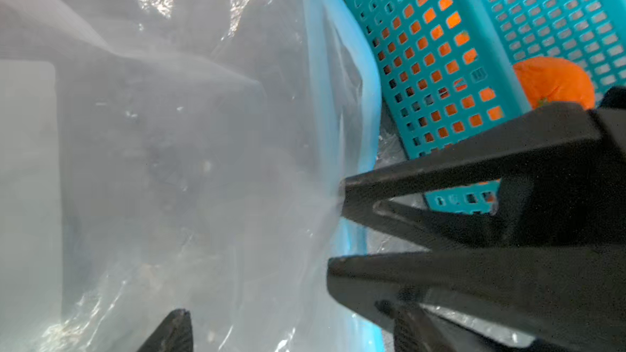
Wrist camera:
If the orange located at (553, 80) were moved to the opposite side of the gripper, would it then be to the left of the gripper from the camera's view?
yes
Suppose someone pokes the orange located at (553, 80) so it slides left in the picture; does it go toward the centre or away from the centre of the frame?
toward the centre
